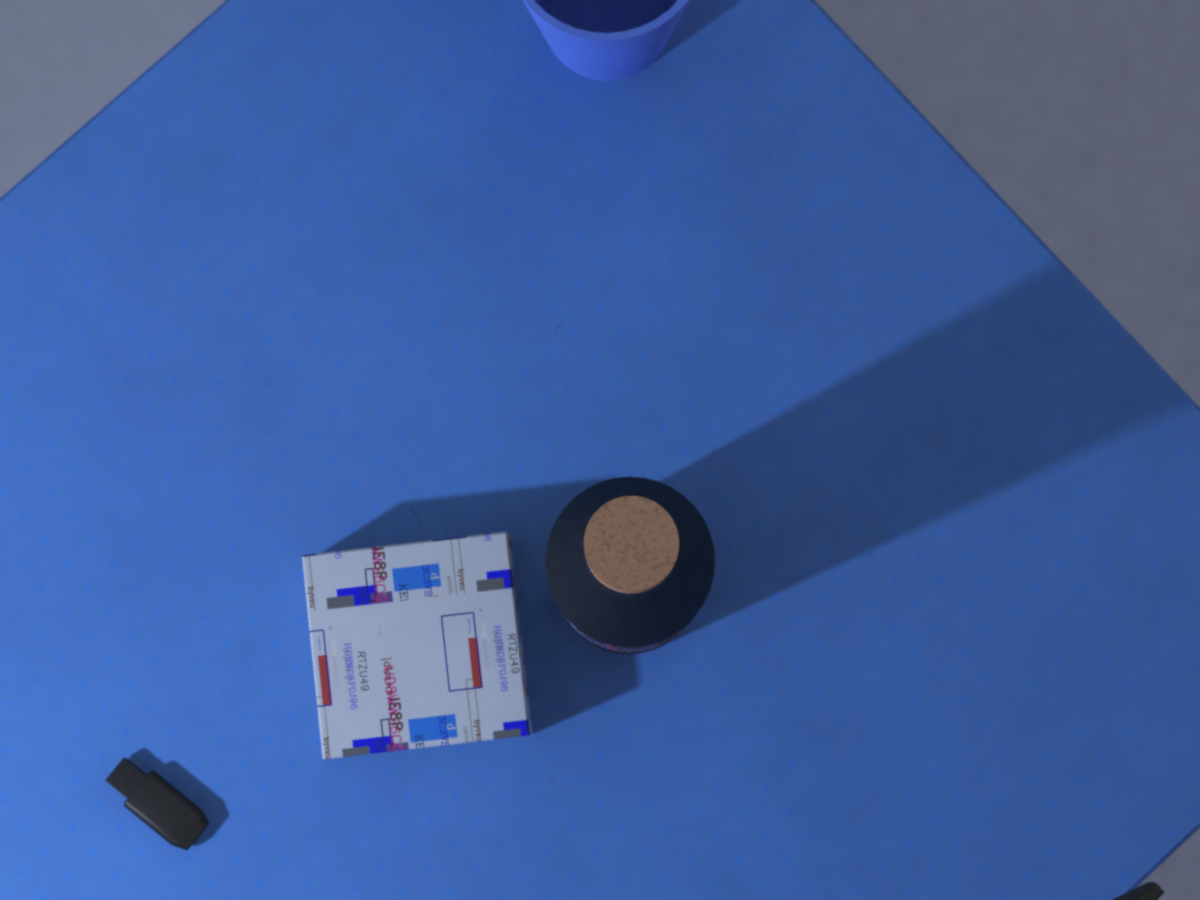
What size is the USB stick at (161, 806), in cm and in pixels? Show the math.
True span: about 4.4 cm
Opposite edges: (115, 769), (198, 836)
Apparent span = sqrt((198 - 115)^2 + (836 - 769)^2) = 107 px
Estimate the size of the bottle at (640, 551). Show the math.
True span: about 5.9 cm
Opposite edges: (570, 622), (690, 502)
Apparent span = sqrt((690 - 570)^2 + (622 - 502)^2) = 170 px
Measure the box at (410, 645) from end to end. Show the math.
True span: about 8.4 cm
Opposite edges: (312, 657), (520, 633)
Apparent span = sqrt((520 - 312)^2 + (657 - 633)^2) = 209 px
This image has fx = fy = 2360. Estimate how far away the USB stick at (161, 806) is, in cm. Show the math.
Distance = focal length * true span / apparent span = 2360 * 4.4 / 107 = 97.0 cm
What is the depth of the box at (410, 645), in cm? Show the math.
Distance = focal length * true span / apparent span = 2360 * 8.4 / 209 = 94.9 cm
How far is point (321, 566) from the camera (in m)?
0.946
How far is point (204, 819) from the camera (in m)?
0.957
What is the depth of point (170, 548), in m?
0.975
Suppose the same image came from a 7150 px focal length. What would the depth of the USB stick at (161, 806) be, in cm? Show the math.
Distance = focal length * true span / apparent span = 7150 * 4.4 / 107 = 294.0 cm
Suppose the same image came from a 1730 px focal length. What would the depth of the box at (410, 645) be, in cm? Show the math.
Distance = focal length * true span / apparent span = 1730 * 8.4 / 209 = 69.5 cm
